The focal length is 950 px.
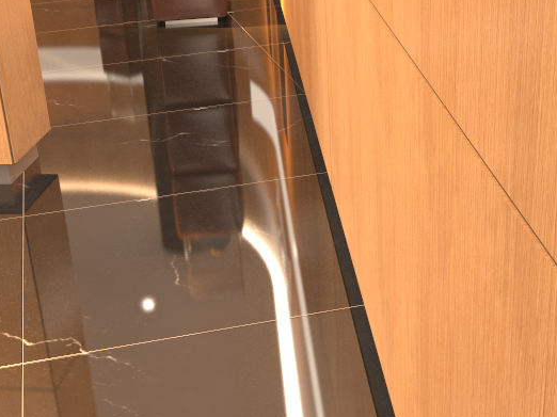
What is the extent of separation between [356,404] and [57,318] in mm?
951

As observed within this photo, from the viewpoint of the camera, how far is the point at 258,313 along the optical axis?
2672 mm

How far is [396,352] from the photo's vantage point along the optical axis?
195 centimetres

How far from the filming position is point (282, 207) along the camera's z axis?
3336 millimetres

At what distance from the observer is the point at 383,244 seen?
2.03 metres

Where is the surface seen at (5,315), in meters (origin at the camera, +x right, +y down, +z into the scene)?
(-0.80, 0.31, 2.74)

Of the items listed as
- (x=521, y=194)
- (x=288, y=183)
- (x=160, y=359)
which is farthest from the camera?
(x=288, y=183)

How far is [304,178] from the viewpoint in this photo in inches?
140

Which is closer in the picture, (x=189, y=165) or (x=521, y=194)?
(x=521, y=194)

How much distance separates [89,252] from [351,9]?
129cm

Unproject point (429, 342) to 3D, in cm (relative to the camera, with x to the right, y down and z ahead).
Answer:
(25, 22, 156)

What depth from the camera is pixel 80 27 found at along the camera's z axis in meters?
6.16

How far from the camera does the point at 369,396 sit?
229cm

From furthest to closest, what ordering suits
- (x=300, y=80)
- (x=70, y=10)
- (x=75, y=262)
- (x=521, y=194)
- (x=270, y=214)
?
(x=70, y=10) → (x=300, y=80) → (x=270, y=214) → (x=75, y=262) → (x=521, y=194)

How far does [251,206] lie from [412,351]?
65.8 inches

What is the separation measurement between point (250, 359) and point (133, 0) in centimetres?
490

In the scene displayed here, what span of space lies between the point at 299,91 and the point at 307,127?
1.77 ft

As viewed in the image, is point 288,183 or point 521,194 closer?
point 521,194

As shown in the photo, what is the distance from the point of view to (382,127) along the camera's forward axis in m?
1.92

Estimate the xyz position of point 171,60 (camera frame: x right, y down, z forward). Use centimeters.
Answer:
(-60, -83, 526)

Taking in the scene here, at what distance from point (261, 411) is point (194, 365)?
27 centimetres

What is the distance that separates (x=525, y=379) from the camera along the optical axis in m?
1.01
